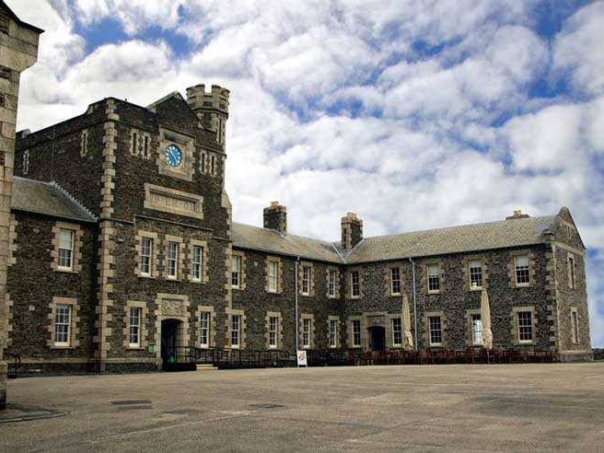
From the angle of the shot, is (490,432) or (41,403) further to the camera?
(41,403)

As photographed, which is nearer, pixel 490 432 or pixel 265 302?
pixel 490 432

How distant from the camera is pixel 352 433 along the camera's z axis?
34.2 feet

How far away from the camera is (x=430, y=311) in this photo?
1640 inches

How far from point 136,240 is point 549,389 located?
19.8m

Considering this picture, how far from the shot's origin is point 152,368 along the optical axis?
31111 millimetres

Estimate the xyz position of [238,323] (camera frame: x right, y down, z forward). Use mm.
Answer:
(-3405, 5165, 37455)

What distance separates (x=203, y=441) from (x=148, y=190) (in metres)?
23.2

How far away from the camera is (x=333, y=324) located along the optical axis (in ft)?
146

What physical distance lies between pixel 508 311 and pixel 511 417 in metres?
28.0

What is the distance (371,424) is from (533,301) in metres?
29.1

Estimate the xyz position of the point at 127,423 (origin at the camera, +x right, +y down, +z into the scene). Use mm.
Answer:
(-2888, 3253, 11631)

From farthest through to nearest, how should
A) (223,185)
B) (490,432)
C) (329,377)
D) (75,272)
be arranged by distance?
(223,185) → (75,272) → (329,377) → (490,432)

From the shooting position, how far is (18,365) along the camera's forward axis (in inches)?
1028

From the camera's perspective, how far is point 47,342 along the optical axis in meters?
27.4

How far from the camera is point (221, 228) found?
35570mm

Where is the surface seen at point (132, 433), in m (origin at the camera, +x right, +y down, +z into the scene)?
(-2.57, 3.12, 10.61)

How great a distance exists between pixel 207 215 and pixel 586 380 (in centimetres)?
2032

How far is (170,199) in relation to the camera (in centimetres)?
3301

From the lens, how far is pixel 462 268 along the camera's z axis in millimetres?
40731

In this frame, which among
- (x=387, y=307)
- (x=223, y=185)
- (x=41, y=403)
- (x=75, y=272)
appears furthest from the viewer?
(x=387, y=307)

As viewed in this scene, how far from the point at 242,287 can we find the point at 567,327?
58.3 feet

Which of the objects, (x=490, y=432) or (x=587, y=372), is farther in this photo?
(x=587, y=372)
